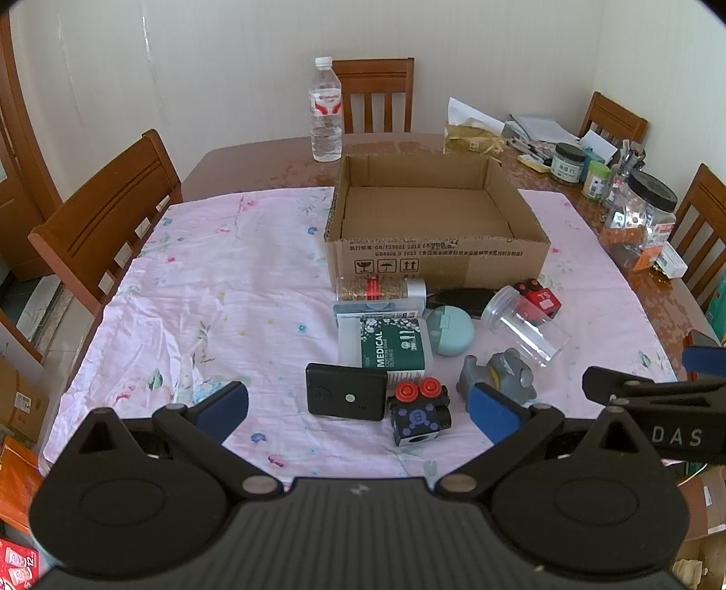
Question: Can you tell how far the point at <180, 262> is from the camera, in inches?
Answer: Approx. 17 inches

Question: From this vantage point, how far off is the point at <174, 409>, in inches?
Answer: Approx. 4 inches

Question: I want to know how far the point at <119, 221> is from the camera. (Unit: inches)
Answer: Approx. 20 inches

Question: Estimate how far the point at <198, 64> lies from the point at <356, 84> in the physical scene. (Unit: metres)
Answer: Approx. 0.69 metres

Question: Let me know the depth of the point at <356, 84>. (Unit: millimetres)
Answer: Approx. 1138 millimetres

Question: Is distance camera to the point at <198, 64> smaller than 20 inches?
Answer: No

